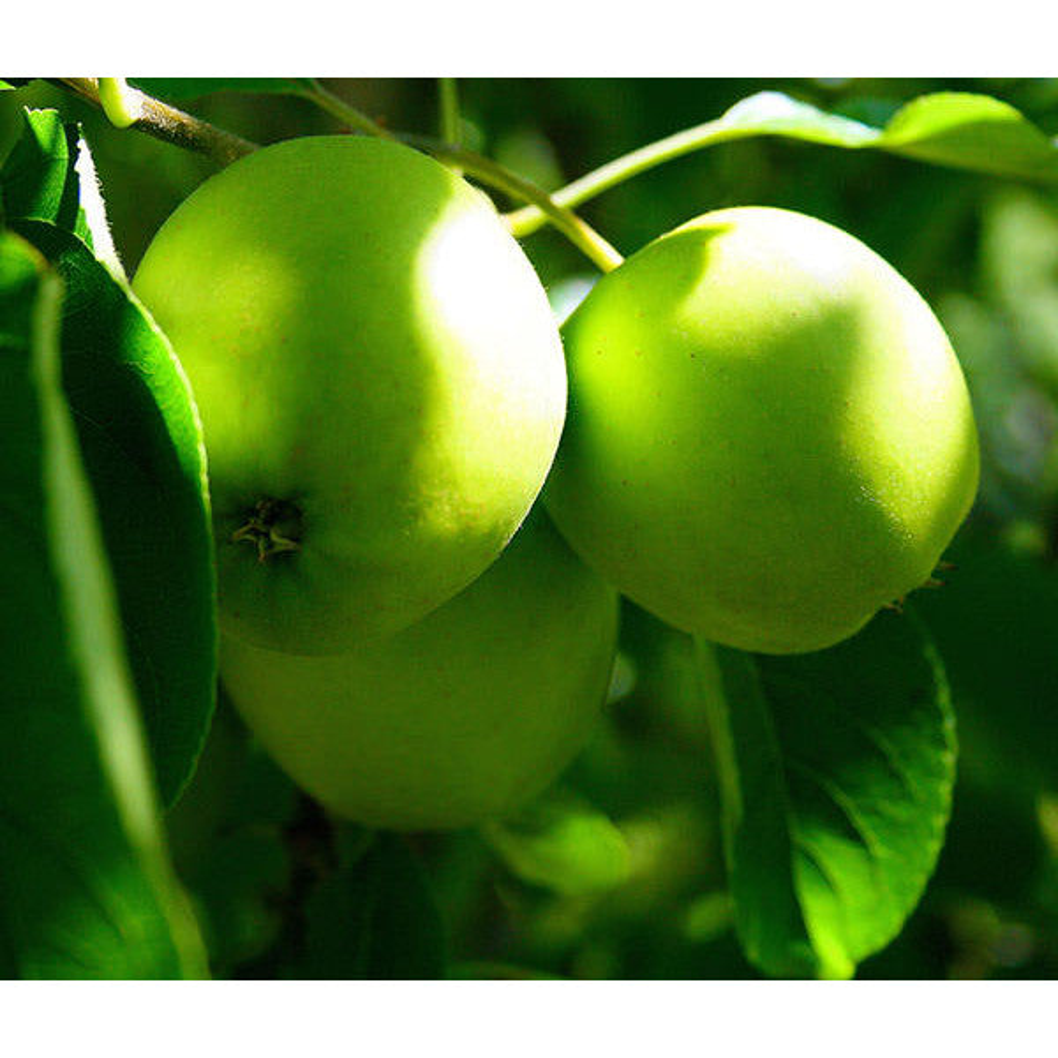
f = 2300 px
The green apple located at <357, 383> less wide than 98 millimetres? Answer yes or no. Answer: yes
How far is the apple calyx located at <272, 528> away from the green leaf located at <145, 496>? Answer: 19 millimetres
From this vantage point, how far off is the green leaf located at <145, 496>? Answer: 285 millimetres
